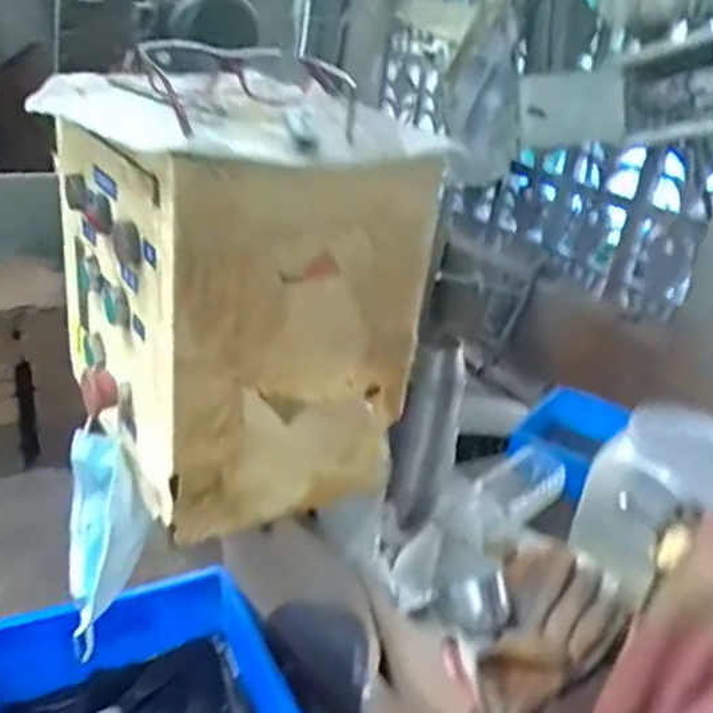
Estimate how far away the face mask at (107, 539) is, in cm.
63.2
